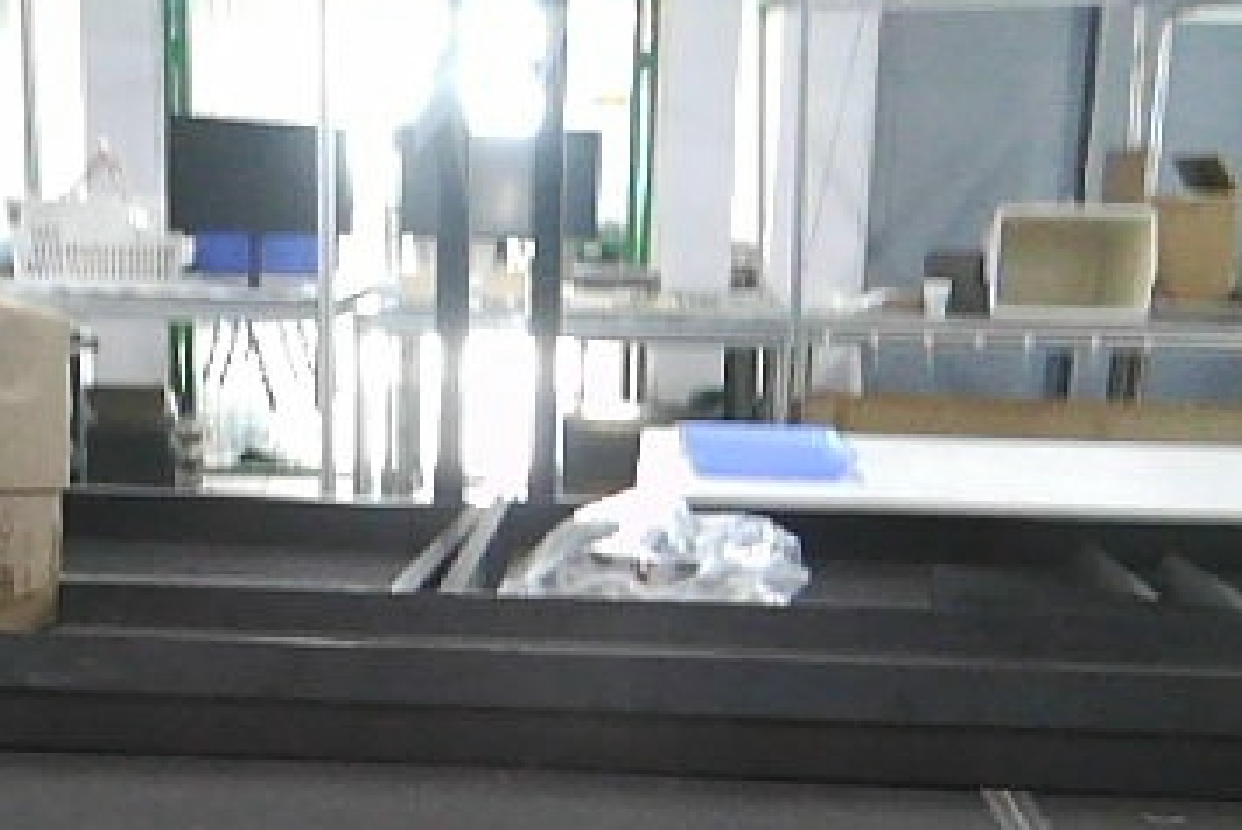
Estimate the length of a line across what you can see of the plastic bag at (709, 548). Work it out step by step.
Actual size ≈ 27.9 cm
Opposite edges: (541, 543), (800, 551)
Size in pixels = √((800 - 541)² + (551 - 543)²) = 259 px
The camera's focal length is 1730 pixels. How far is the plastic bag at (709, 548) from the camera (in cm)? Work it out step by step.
Distance from the camera = focal length · actual size / size in pixels = 1730 · 27.9 / 259 = 186.4 cm
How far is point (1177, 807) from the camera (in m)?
1.033
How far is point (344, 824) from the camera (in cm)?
98.9
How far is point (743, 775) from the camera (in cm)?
107.0
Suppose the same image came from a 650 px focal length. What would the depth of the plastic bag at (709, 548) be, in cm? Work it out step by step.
Distance from the camera = focal length · actual size / size in pixels = 650 · 27.9 / 259 = 70.0 cm
